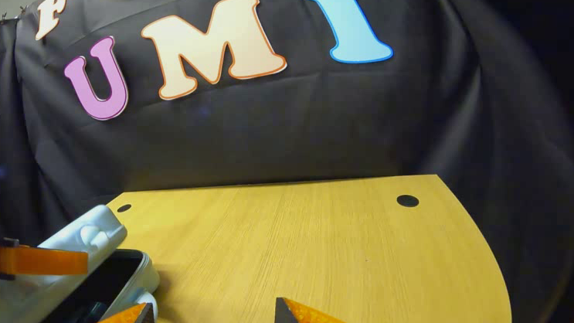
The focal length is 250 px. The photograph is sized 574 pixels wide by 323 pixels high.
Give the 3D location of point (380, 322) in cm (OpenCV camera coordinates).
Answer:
(16.7, 25.5, 28.5)

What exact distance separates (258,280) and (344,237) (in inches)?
8.25

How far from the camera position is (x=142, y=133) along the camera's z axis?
0.712 m

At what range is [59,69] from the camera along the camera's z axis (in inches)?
23.64

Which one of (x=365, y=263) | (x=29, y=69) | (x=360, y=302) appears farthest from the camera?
(x=29, y=69)

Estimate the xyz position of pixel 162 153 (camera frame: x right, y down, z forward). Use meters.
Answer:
(-0.403, -0.040, 0.742)

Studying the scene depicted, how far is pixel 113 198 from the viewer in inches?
32.03

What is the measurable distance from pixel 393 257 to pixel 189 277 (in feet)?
1.313

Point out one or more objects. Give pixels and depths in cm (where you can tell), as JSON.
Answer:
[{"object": "lid", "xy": [49, 279]}, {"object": "wooden table", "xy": [319, 256], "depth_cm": 44.7}]

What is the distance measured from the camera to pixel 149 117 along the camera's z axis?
69.7 centimetres

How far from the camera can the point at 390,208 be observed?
589 millimetres

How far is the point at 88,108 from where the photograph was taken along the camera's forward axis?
0.661 meters

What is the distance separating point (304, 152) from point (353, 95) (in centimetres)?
24.7

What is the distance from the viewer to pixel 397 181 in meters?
0.723

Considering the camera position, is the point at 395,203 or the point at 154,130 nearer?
the point at 395,203

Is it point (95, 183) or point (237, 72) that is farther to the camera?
point (95, 183)

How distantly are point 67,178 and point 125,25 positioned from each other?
769mm

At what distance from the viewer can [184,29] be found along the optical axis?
619mm
